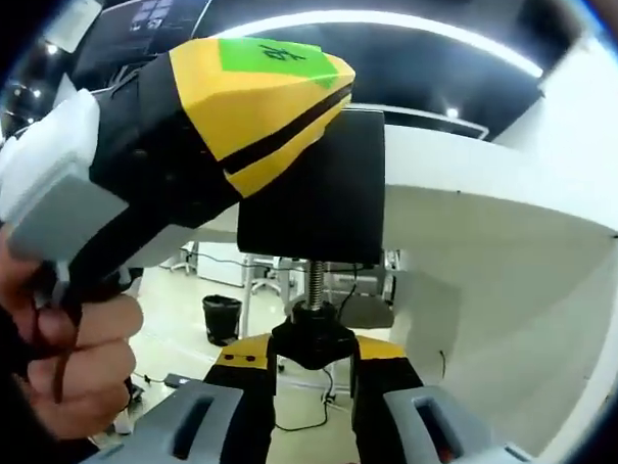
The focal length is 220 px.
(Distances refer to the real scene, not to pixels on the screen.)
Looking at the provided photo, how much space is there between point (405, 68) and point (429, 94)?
584mm

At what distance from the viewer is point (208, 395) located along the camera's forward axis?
5.0 centimetres

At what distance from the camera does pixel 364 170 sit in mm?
66

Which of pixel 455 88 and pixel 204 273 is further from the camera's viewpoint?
pixel 204 273

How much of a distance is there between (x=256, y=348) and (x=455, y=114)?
3.720m

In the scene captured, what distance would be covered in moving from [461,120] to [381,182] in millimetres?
3761

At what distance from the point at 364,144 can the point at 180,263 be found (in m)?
3.879

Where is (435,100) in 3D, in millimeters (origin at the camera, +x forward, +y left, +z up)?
(2278, -1791, 1884)

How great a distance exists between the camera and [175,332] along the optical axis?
1.204m

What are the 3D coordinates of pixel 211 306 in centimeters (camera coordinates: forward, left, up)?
(115.8, 58.7, -44.5)

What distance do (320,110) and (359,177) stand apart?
0.025 metres

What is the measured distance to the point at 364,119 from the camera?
67 mm

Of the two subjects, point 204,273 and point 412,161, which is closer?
point 412,161

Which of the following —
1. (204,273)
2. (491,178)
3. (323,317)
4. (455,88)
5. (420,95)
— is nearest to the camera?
(491,178)

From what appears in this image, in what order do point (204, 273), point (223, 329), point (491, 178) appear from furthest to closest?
point (204, 273) → point (223, 329) → point (491, 178)

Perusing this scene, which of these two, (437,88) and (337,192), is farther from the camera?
(437,88)

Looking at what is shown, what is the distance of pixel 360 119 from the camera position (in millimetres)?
67

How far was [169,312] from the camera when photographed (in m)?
1.521

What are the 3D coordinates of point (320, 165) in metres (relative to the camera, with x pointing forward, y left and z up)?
(0.069, -0.004, 0.022)

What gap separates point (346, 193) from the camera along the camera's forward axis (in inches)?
2.64

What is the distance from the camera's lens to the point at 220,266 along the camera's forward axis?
2.866 m

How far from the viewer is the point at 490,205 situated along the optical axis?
0.212 ft

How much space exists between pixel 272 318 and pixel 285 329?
2.008 meters
